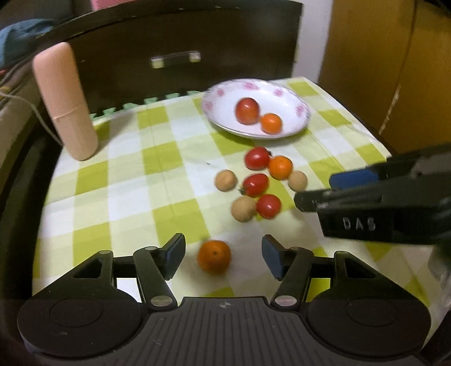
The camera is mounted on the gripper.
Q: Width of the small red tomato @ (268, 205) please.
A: 2.7 centimetres
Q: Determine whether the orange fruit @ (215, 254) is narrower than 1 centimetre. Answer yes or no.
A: no
